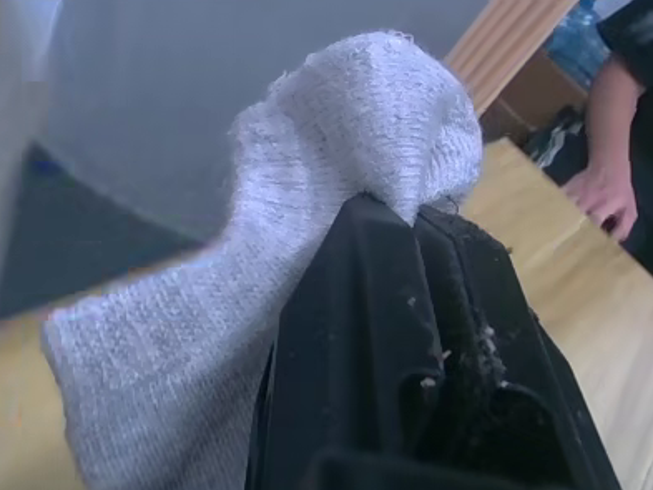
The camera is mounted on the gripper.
Point (515, 344) appears at a camera distance of 6.6 cm.
distance from point (515, 344) to point (392, 173) is roughly 3.6 cm
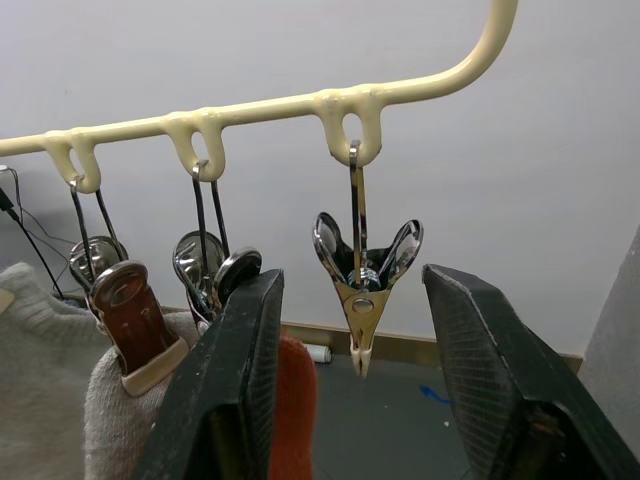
Point (487, 297) appears at a camera distance of 7.7 cm.
distance from point (470, 340) to point (482, 350) is roughly 0.5 cm
